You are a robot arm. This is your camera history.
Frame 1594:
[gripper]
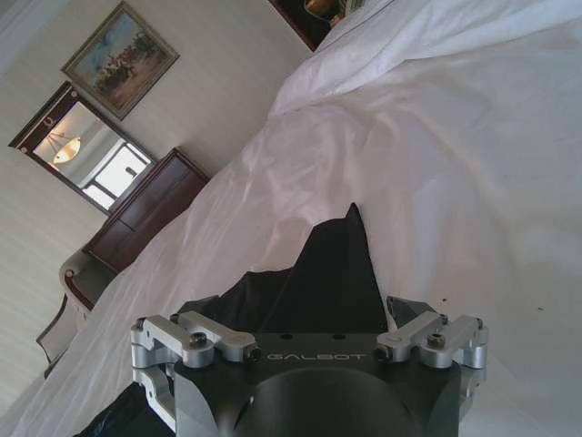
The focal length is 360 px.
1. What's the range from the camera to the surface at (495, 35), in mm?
387 millimetres
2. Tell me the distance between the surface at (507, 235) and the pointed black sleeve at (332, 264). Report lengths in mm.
145 millimetres
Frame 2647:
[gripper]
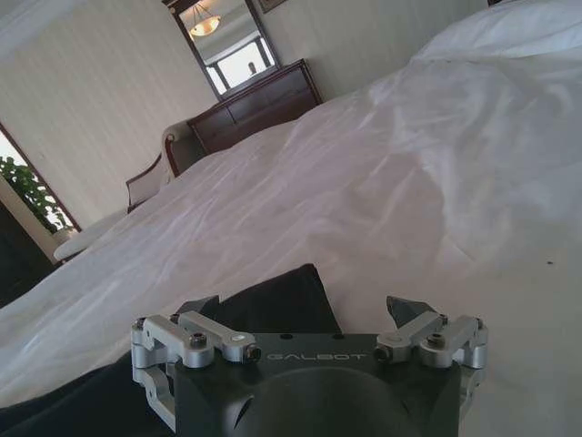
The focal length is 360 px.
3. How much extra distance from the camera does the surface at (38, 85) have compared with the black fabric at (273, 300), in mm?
3381 millimetres
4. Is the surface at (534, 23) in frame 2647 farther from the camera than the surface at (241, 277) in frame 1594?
yes
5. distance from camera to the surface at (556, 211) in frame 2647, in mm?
253 millimetres
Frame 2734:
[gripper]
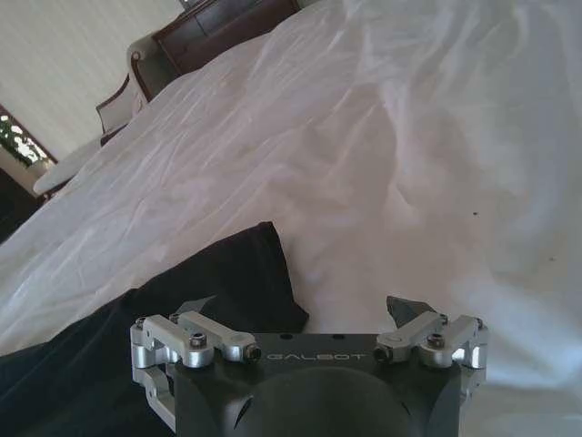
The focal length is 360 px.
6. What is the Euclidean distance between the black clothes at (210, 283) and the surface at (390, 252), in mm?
141 millimetres
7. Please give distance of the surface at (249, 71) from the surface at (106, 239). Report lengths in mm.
638 millimetres
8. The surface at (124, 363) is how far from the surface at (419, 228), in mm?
253 millimetres
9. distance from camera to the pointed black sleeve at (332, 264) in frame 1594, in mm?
321 millimetres
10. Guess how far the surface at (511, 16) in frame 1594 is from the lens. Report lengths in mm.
361 millimetres
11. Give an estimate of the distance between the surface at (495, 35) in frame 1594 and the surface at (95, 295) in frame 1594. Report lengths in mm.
3188 millimetres
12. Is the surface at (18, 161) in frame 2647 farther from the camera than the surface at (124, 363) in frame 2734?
yes
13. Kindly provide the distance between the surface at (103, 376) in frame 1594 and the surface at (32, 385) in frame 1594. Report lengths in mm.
3639 millimetres
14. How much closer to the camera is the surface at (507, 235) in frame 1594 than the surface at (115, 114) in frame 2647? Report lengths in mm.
3485 millimetres
